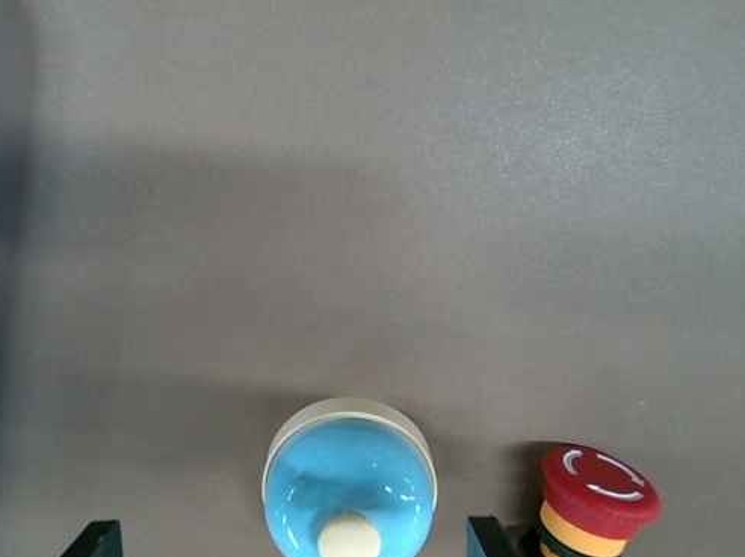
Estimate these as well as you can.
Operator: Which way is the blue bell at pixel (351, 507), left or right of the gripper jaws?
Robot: Right.
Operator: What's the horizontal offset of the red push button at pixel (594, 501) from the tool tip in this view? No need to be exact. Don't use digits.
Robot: Right nine centimetres.
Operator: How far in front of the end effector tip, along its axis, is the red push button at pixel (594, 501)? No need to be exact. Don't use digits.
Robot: Two centimetres.
